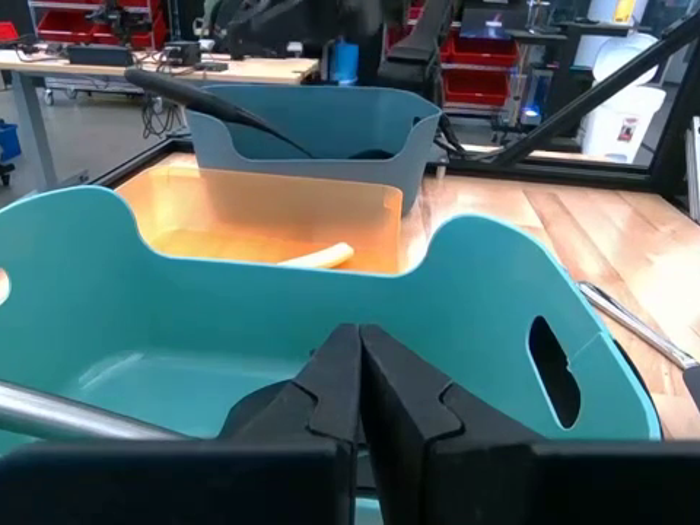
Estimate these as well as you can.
Question: What's the distance from my viewpoint to the surface at (390,111)? Use centimetres. No need to be exact. Leave out the unit.
Answer: 62

Question: What is the distance between the camera and the surface at (180,308)? Use centimetres. No need to be exact. Leave out the unit.
Answer: 30

Question: What's the z-distance of the surface at (96,156) from the camera? Use centimetres. No need to be exact. Leave out the unit.
Answer: 315

Question: which one closer to camera, the surface at (166,187) or the surface at (177,25)?
Answer: surface at (166,187)

Question: Along the viewing direction, how far away is the surface at (102,60)? Use centimetres. No need to be exact. Leave out the unit.
Answer: 207

Question: Range to the surface at (286,204)? Use centimetres. No need to be exact. Leave out the unit.
Answer: 48

